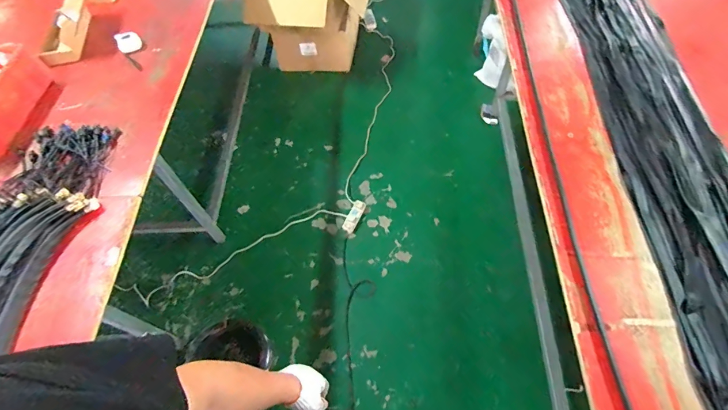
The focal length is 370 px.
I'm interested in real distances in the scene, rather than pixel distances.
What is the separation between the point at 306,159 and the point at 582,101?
1238 mm

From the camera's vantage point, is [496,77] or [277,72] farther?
[277,72]

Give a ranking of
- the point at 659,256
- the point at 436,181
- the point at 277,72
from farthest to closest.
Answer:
the point at 277,72 > the point at 436,181 > the point at 659,256

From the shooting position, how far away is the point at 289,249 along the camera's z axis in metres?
1.738

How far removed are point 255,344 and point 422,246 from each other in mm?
813

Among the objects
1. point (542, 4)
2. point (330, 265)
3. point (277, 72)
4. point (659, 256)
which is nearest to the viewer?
point (659, 256)

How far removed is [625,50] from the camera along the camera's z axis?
121.4 centimetres

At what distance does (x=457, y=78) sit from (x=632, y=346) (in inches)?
82.72

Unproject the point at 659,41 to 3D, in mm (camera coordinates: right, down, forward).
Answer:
(995, -551, 1252)

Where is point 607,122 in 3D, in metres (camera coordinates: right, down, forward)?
(0.739, -0.249, 1.130)

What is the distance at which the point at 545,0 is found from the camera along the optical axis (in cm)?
137.8

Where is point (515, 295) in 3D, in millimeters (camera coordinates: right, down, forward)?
(629, 374, 1543)

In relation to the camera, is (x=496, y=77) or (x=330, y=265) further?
(x=496, y=77)

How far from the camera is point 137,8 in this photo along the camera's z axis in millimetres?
1519

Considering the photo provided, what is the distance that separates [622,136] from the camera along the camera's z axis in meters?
1.092

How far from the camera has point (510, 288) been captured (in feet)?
5.127

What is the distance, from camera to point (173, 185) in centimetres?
178.7

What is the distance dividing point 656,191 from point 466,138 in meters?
1.204

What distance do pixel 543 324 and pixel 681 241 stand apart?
0.654 m

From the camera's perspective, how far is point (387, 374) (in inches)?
55.85

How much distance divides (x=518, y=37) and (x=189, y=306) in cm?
167.8

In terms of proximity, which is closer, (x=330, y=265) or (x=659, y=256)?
(x=659, y=256)

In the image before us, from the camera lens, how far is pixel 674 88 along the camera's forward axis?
1.116 metres
